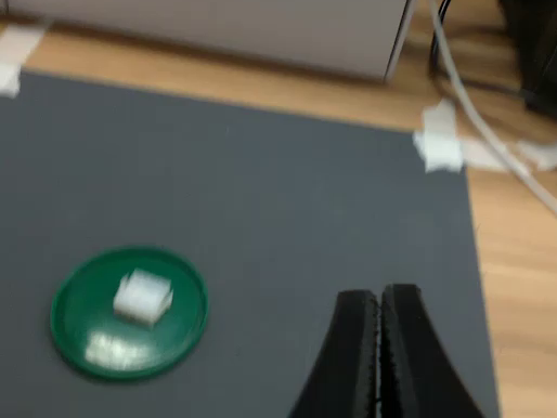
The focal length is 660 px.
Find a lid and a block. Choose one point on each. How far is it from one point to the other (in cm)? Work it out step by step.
Lid: pixel (77, 305), depth ≈ 38.1 cm
Block: pixel (143, 295), depth ≈ 38.6 cm
Offset across the image ≈ 3.7 cm
Depth offset = 38.6 - 38.1 = 0.5 cm
Total distance = √(offset across the image² + depth offset²) = √(3.7² + 0.5²) = 3.7 cm
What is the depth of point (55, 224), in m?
0.423
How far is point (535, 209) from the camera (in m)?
0.508
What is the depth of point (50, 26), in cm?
56.0
